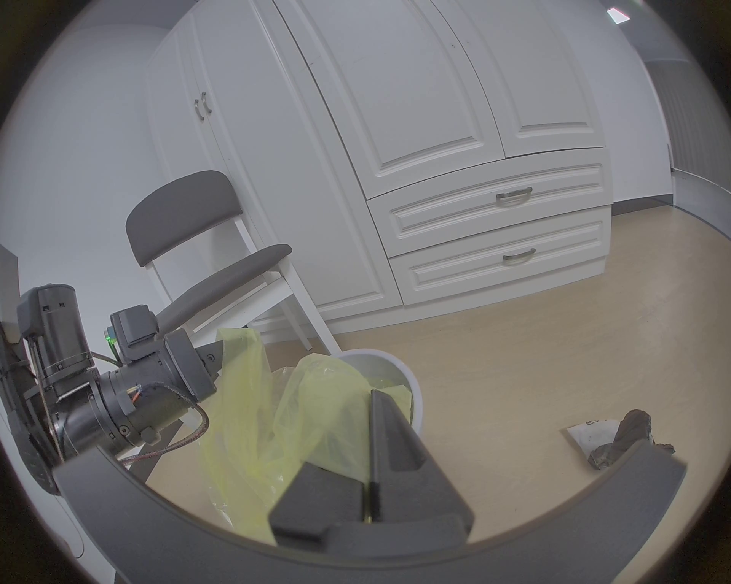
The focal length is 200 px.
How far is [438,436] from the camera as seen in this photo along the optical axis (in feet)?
1.126

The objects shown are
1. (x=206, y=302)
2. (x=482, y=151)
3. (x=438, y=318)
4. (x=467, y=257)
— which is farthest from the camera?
(x=438, y=318)

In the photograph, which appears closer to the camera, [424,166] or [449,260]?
[424,166]

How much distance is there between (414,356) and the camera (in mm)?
570

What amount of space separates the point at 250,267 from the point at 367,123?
456 mm

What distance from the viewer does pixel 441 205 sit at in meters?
0.482

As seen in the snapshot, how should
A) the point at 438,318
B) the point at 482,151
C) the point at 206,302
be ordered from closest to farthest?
the point at 206,302, the point at 482,151, the point at 438,318

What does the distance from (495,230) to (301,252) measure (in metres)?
0.610

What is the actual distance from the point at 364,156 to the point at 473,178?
289mm

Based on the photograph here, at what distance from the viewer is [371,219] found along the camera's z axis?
546mm

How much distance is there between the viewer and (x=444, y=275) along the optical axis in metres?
0.588

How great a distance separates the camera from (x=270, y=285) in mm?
346

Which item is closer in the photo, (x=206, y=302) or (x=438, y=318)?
(x=206, y=302)

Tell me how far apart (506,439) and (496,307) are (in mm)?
428

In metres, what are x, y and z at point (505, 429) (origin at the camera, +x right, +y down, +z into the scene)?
(0.277, 0.269, 0.291)

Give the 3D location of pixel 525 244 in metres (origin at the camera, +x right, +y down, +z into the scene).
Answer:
(0.480, -0.145, 0.481)

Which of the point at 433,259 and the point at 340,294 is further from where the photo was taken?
the point at 340,294

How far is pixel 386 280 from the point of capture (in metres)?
0.638

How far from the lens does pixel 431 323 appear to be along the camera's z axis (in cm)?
66.3

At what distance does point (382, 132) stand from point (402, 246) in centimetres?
31.9

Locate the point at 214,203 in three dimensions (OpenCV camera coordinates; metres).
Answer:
(-0.482, -0.287, 0.501)

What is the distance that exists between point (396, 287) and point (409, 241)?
0.160 metres

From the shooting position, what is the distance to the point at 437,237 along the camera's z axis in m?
0.530
